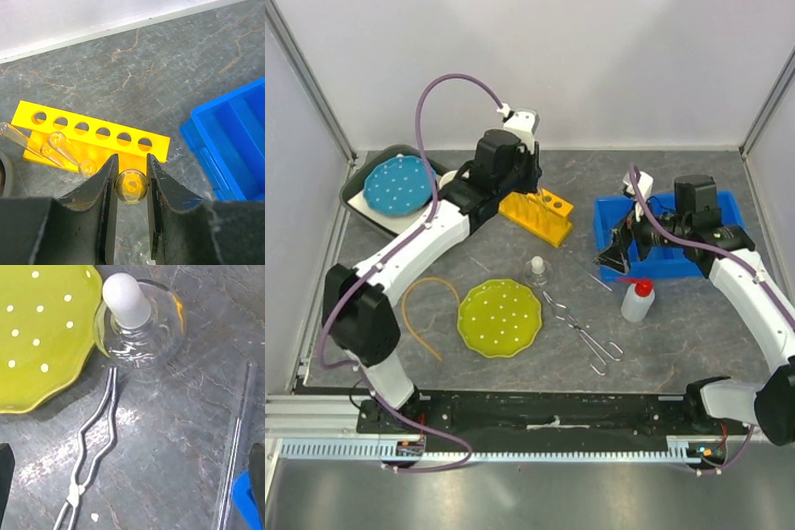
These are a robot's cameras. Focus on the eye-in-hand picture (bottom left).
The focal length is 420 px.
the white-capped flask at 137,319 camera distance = 31.4cm.
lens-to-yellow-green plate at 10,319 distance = 41.9cm.
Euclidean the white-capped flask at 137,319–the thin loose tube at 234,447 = 13.4cm.
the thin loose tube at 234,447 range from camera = 34.9cm.
